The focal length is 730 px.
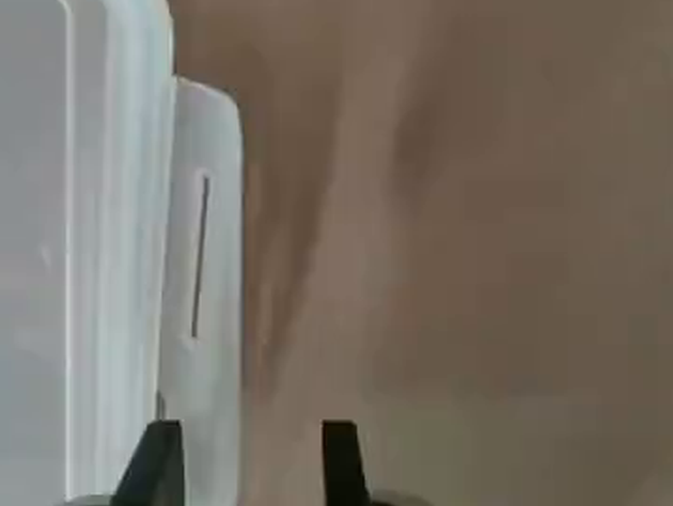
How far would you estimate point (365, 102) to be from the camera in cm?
20.7

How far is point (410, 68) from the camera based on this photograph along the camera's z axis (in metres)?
0.204

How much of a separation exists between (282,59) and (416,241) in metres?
0.071

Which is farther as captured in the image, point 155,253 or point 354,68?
point 354,68

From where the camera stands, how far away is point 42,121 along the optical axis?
198 mm

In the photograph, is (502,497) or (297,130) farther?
(502,497)

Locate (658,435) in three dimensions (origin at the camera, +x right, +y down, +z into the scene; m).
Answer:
(0.119, 0.067, 0.281)

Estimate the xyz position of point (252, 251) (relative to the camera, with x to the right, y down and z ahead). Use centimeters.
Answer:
(-2.6, -0.1, 22.5)

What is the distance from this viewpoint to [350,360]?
24.9 centimetres

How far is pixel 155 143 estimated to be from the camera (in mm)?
132

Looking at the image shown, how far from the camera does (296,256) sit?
228 mm

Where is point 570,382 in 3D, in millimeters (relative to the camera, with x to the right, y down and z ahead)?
(82, 45, 264)

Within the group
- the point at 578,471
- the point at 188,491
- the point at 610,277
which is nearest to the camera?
the point at 188,491

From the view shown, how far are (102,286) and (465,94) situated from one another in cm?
12.1

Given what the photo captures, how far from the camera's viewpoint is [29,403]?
24.3 cm

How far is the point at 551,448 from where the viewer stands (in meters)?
0.278

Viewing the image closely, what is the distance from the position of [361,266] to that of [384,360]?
3.8 cm

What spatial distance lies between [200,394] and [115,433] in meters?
0.023

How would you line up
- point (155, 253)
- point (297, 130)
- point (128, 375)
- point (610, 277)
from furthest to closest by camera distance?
point (610, 277) → point (297, 130) → point (128, 375) → point (155, 253)

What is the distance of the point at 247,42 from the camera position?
195mm

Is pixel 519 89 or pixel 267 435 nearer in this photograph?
pixel 519 89

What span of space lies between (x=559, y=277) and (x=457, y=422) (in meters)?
0.065

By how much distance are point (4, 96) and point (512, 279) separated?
0.164 m
